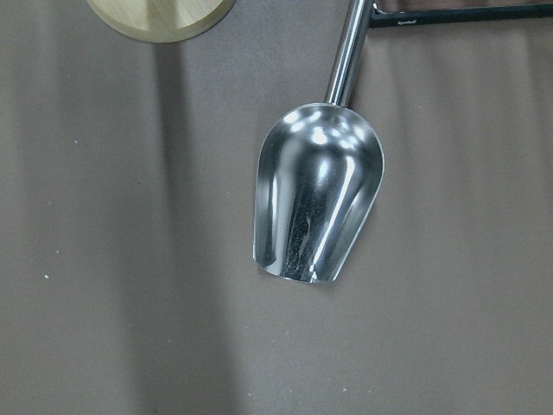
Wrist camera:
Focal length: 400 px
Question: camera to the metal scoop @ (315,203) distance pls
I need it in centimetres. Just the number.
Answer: 31.8

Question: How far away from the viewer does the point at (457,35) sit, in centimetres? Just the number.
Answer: 35.1

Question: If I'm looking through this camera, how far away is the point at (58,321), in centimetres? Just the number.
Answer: 34.4

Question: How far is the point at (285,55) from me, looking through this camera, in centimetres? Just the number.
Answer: 35.0

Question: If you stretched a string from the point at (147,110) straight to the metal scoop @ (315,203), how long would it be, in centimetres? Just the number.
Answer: 16.8

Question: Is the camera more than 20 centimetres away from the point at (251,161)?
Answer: Yep

